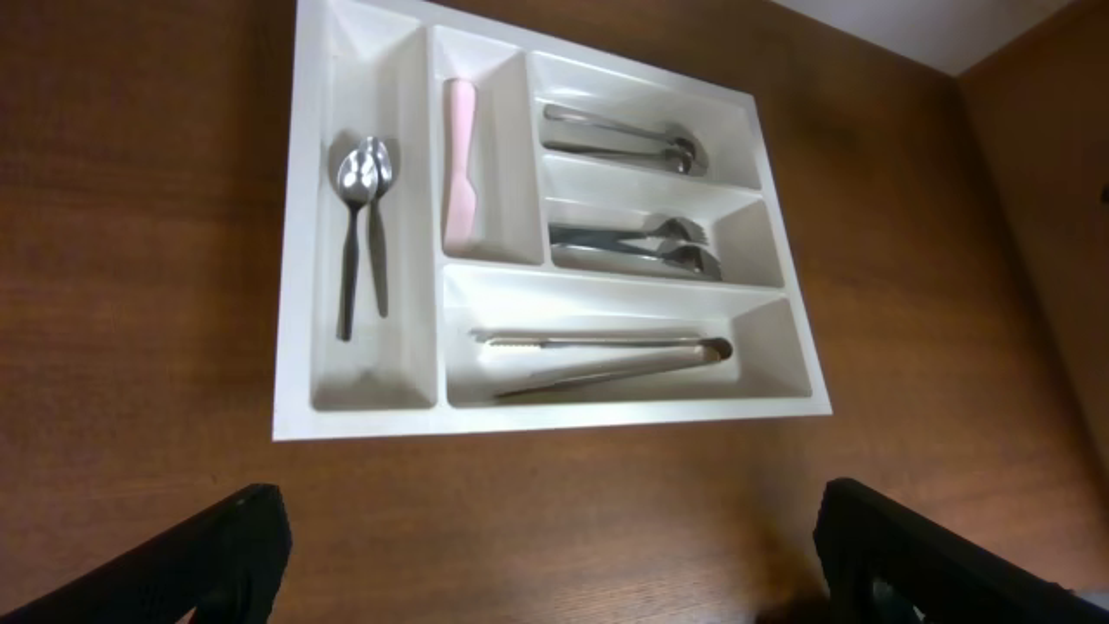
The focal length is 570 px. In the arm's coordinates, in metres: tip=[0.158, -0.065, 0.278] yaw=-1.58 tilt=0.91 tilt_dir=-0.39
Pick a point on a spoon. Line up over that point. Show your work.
Spoon: at (356, 181)
Spot straight below the gripper: (344, 521)
Offset right in the image ≈ -0.026 m (measured parallel to the ground, though from here the point appears right of the landing spot)
Offset up in the image ≈ 0.225 m
Image right, in the arm's axes = (cos(yaw), sin(yaw)) = (cos(-1.58), sin(-1.58)) = (-0.009, -1.000)
Image up, in the arm's axes = (-sin(yaw), cos(yaw)) = (1.000, -0.009)
Move = offset right * image right + offset up * image up = -0.026 * (-0.009, -1.000) + 0.225 * (1.000, -0.009) = (0.225, 0.024) m
Target = tip + move = (0.158, -0.065) + (0.225, 0.024) = (0.383, -0.041) m
Length of the move = sqrt(0.225^2 + 0.024^2) = 0.226 m
Lined up before the move (within 0.02 m)? 0.226 >= 0.02, so no
